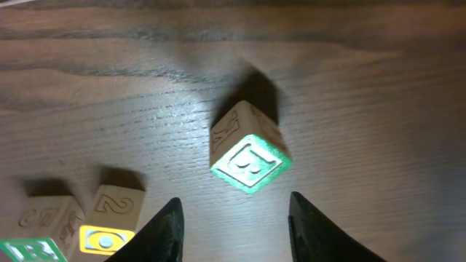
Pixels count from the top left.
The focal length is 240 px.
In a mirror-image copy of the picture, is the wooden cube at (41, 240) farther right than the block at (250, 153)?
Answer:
Yes
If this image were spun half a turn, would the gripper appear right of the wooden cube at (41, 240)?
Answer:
No
